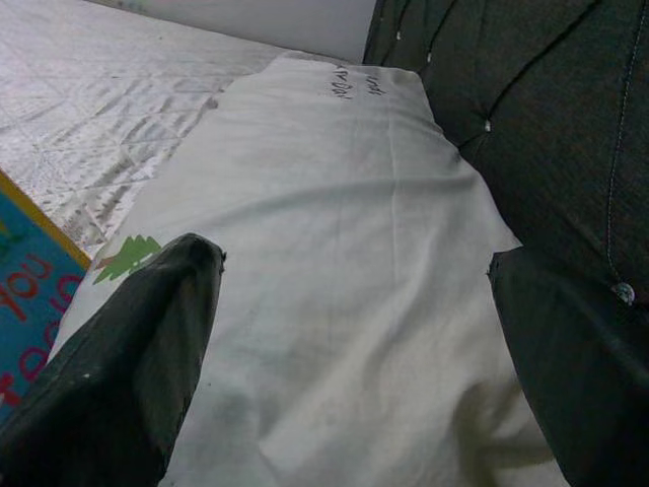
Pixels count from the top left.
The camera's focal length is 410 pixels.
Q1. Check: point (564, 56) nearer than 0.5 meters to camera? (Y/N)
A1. Y.

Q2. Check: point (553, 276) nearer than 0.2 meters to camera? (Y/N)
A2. Y.

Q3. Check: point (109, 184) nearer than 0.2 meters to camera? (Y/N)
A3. N.

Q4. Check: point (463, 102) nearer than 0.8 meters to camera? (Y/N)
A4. Y.

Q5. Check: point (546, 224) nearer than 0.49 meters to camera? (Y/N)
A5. Y.

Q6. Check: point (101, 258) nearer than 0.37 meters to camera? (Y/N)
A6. Y.

